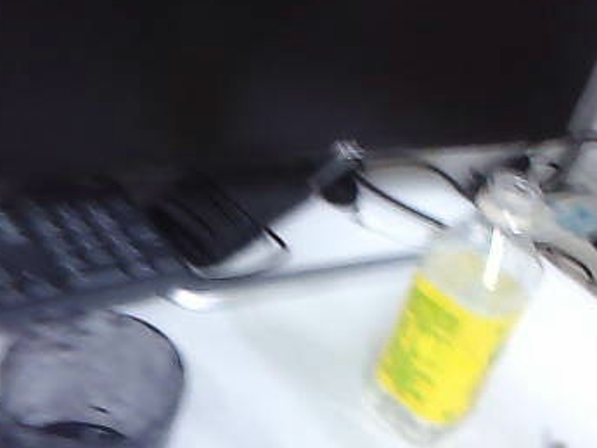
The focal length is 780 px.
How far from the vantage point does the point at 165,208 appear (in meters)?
0.55

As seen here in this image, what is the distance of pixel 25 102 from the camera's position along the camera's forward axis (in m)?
0.43

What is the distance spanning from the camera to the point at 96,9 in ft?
1.37

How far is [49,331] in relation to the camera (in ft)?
1.12

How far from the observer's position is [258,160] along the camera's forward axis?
0.55 metres

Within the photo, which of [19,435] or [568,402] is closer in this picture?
[19,435]

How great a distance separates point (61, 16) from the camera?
411 mm

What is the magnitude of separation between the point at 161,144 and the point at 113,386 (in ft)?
0.58

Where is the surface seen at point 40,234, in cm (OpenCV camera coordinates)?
(-16.2, 0.6, 50.3)

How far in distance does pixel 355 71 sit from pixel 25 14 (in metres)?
0.23

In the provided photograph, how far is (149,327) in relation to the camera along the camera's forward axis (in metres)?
0.35

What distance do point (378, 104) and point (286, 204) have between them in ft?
0.37

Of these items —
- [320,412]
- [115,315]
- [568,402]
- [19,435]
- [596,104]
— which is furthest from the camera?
[596,104]

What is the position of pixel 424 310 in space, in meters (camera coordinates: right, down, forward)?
(0.069, 0.047, 0.433)

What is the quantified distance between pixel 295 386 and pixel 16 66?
244 millimetres

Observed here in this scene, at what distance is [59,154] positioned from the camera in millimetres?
461

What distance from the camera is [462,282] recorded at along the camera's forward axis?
417 mm

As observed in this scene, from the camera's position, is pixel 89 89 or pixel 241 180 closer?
pixel 89 89

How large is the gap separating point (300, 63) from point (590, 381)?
309 mm

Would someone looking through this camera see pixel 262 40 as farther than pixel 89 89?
Yes

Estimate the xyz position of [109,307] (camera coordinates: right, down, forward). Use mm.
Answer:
(-118, 52, 502)

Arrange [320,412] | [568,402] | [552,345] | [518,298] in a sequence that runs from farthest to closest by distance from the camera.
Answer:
[552,345] → [568,402] → [320,412] → [518,298]

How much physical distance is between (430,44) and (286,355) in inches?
9.68
